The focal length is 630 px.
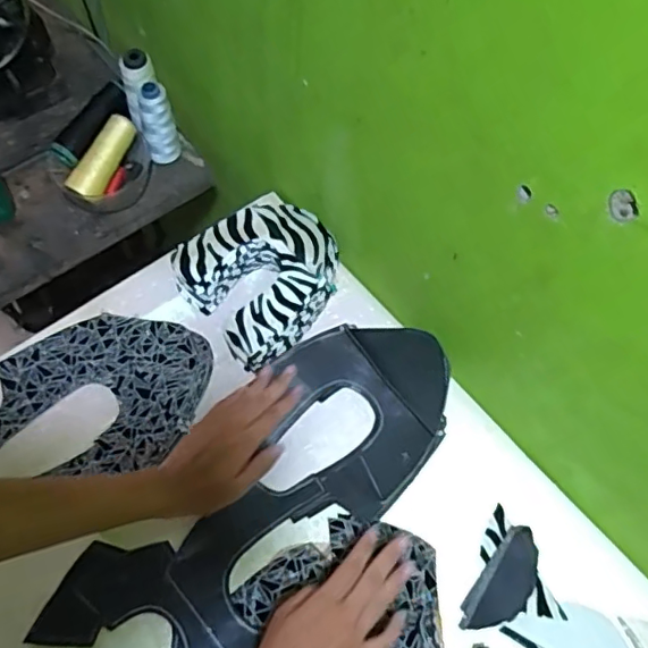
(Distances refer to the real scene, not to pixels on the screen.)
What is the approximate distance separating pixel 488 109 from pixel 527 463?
1.262 ft

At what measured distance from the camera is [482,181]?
0.50 meters

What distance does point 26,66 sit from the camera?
802 mm

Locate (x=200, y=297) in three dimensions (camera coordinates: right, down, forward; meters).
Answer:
(-0.141, -0.029, 0.697)

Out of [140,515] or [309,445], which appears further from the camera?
[309,445]

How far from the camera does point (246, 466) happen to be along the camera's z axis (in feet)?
1.85

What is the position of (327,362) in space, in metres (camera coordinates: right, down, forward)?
(0.001, 0.041, 0.679)

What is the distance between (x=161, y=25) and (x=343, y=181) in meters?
0.39

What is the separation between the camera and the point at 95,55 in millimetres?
915

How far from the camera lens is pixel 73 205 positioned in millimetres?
784

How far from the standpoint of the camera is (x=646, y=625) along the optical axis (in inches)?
23.96

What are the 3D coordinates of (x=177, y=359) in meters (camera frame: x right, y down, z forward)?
(-0.157, 0.037, 0.659)

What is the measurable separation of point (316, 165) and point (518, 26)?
0.34 meters

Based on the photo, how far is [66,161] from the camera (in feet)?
2.46

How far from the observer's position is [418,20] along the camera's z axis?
460 millimetres

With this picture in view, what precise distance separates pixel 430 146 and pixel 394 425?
28.2cm

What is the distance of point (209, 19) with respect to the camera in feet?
2.60

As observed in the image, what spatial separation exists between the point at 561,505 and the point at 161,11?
0.78 m

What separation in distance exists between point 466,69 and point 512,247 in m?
0.14

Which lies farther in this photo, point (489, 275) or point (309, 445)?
point (309, 445)

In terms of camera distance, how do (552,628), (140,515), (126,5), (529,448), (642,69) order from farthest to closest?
(126,5)
(529,448)
(552,628)
(140,515)
(642,69)

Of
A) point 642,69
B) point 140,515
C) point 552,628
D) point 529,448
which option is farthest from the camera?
point 529,448
